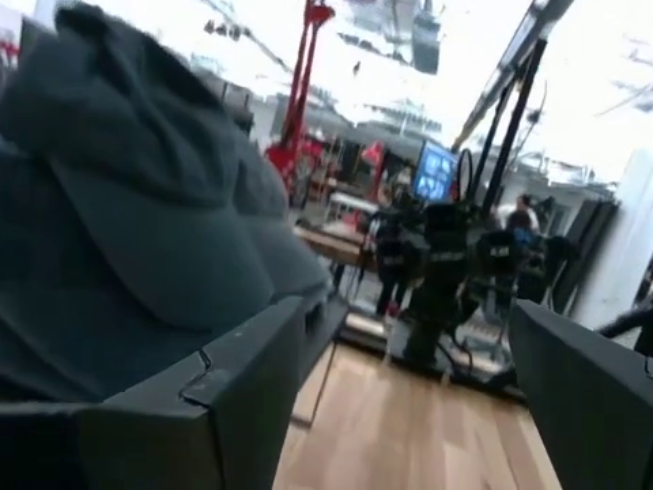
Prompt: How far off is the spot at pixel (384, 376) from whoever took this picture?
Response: 694 millimetres.

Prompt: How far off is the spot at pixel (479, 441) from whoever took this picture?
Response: 576 millimetres.

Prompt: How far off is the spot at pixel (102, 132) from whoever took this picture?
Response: 232 millimetres.

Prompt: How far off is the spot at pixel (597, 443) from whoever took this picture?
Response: 68 millimetres.

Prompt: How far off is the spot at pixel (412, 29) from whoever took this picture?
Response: 4410 millimetres.

